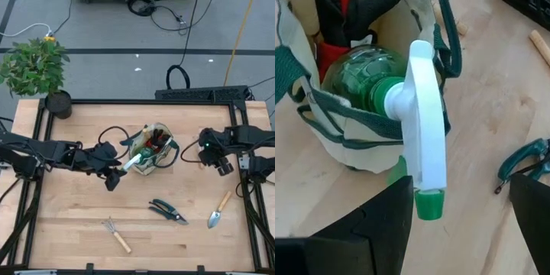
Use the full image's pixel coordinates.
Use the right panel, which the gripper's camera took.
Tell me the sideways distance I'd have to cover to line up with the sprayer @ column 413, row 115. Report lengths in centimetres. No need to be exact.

It's 2 cm to the left.

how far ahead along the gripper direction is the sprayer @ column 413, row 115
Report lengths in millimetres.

26 mm forward.

